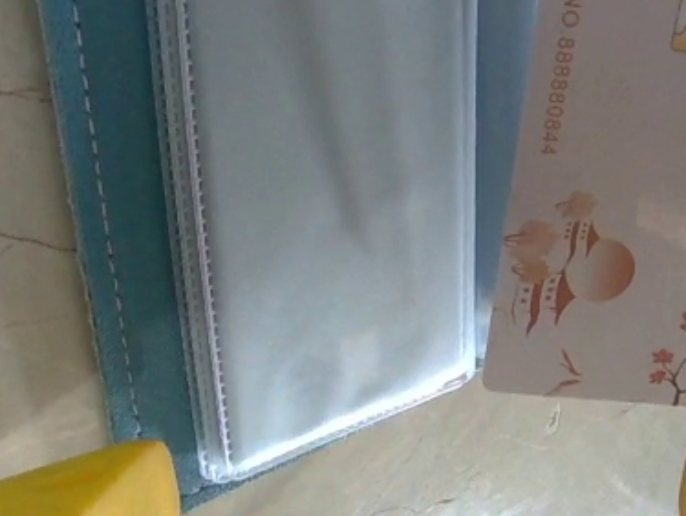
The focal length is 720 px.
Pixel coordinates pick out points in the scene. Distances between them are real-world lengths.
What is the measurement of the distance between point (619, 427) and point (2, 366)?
17.2 cm

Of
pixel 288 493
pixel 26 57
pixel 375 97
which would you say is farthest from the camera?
pixel 288 493

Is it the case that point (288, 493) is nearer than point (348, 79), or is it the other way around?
point (348, 79)

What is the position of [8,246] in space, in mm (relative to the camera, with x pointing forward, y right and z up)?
(104, -46, 2)

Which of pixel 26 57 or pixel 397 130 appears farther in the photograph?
pixel 397 130

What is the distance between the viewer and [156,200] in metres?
0.11

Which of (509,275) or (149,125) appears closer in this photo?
(149,125)

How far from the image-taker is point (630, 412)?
214mm

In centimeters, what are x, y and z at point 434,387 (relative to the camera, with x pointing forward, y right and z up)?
(14.6, 1.9, -2.6)

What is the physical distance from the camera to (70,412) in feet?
0.38

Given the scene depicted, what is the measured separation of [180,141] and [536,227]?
0.06 metres

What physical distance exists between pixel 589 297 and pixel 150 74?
0.09 m

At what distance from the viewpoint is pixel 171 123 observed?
10.2cm

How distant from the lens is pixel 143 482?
0.289ft

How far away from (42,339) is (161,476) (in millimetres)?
30

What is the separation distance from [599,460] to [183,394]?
0.14 m

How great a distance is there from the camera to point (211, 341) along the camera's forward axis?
0.11 meters

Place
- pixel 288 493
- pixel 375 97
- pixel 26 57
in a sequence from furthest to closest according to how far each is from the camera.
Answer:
pixel 288 493
pixel 375 97
pixel 26 57

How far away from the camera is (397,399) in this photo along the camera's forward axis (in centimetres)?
14.1

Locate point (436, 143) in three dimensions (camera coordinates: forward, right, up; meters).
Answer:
(0.130, 0.017, 0.021)

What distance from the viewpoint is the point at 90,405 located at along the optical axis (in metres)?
0.12

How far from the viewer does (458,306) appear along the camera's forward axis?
144 millimetres
